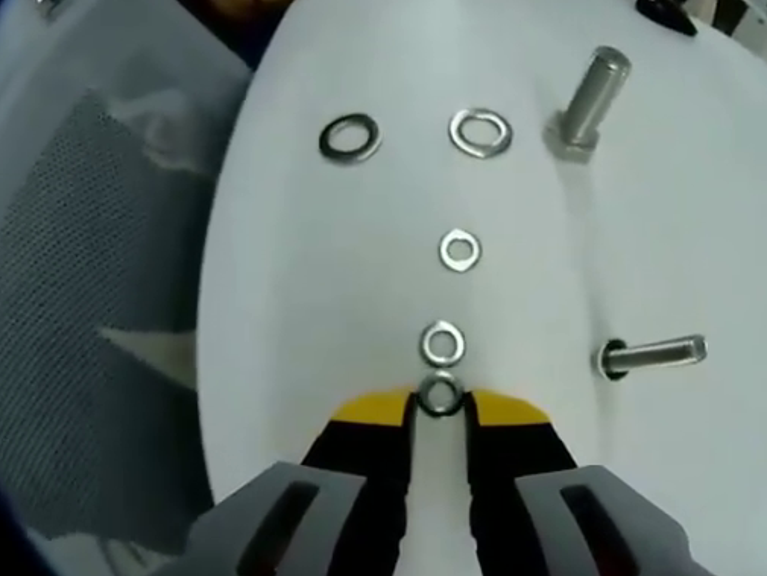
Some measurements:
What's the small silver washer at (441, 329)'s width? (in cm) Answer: 1.8
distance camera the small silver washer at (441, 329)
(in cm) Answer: 13.3
